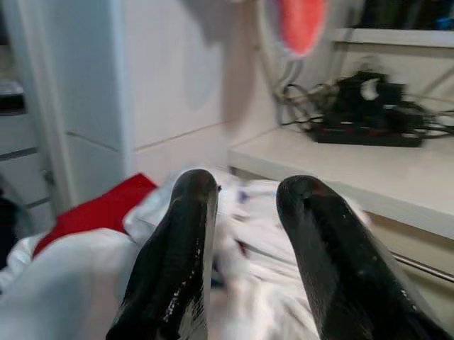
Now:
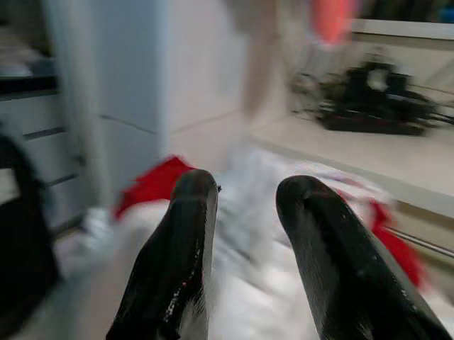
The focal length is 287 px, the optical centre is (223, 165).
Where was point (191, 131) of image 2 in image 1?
[159, 147]
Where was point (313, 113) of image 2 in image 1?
[301, 125]
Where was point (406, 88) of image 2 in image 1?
[402, 98]
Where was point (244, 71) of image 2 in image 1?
[220, 83]
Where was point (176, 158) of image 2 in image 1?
[140, 177]
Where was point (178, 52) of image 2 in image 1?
[137, 63]
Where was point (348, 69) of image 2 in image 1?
[338, 79]
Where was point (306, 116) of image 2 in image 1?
[295, 128]
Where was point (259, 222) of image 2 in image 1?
hidden
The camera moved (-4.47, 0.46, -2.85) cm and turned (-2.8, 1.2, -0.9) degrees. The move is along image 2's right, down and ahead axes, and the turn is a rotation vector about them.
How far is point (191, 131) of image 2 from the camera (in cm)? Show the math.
In image 1: (159, 147)
Lens distortion: small
With the camera's turn undone = (159, 147) rotated by (2.8, -1.2, 0.9) degrees = (153, 132)
Parallax in x = 153 - 191 = -38 px
Pixels from centre = 153 - 223 = -70 px
Depth = (focal length × move right - pixels from centre × move ahead) / parallax = (287 × (-4.47) - (-70) × (-2.85)) / (-38) = (-1282.89 - 199.5) / (-38) = -1482.39 / (-38) = 39.0 cm
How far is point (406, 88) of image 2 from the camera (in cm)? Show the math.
In image 1: (402, 98)
Lens distortion: small
With the camera's turn undone = (402, 98) rotated by (2.8, -1.2, 0.9) degrees = (397, 87)
Parallax in x = 397 - 406 = -9 px, too small to triangulate
Estimated depth ≈ 78.6 cm
